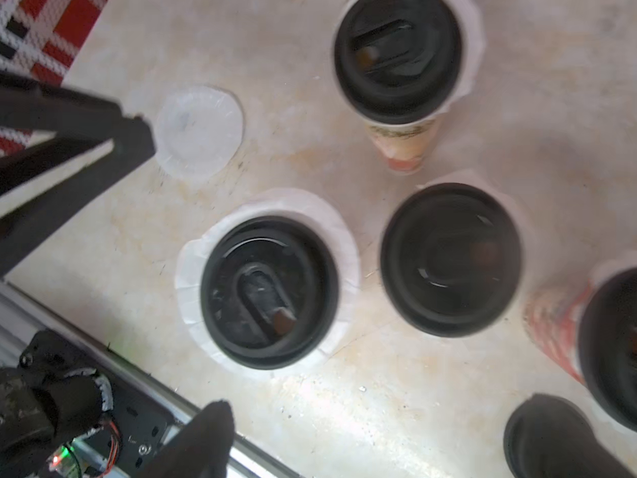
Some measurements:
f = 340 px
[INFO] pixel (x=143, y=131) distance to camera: 165 mm.
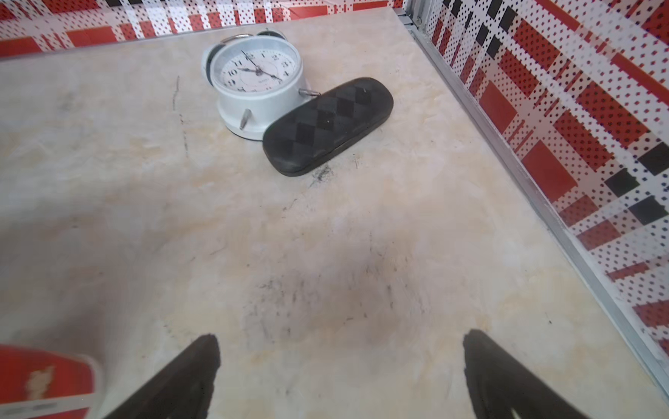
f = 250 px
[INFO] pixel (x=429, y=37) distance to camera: 494 mm.
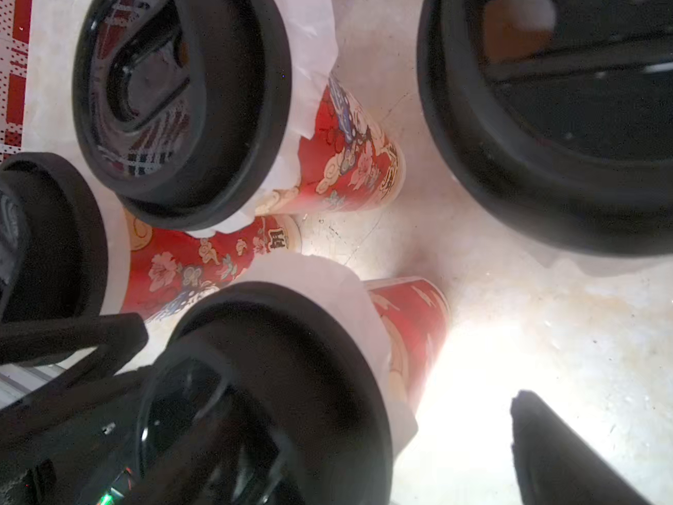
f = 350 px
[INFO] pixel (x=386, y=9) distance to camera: 265 mm.
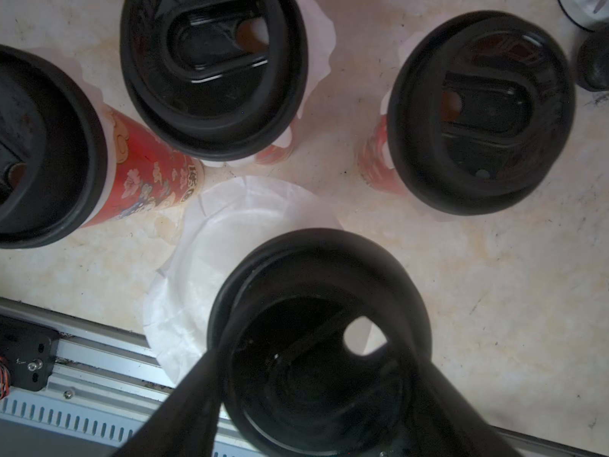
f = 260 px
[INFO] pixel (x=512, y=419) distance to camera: 331 mm.
